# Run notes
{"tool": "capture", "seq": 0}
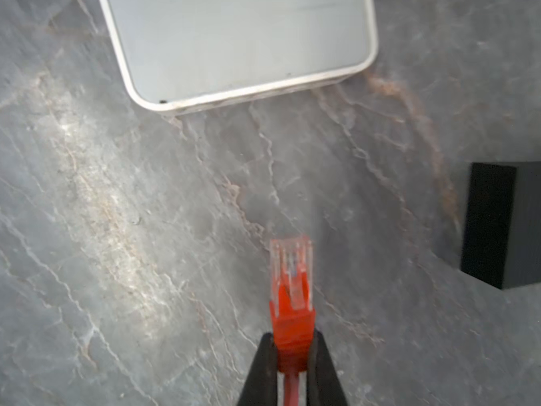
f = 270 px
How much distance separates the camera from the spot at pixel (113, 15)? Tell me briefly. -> Looks like 97 mm.
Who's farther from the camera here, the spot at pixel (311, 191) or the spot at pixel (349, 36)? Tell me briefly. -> It would be the spot at pixel (311, 191).
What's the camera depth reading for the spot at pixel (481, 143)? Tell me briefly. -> Roughly 156 mm.
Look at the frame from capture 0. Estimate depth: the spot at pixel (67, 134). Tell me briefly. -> Roughly 121 mm.
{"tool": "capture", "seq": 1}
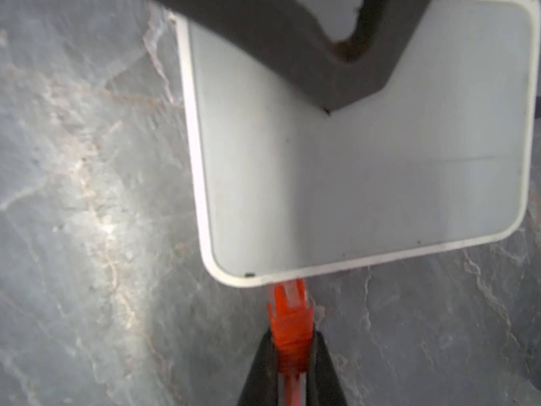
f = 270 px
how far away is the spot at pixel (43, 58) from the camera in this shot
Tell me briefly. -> 74 mm or so.
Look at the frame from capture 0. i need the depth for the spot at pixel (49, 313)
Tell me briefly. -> Around 133 mm.
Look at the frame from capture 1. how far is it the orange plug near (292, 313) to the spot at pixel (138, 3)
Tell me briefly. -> That's roughly 93 mm.
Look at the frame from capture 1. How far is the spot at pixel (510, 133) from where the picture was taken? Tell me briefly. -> That's 84 mm.
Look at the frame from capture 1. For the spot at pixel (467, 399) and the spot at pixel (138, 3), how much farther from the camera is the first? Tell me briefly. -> 49 mm.
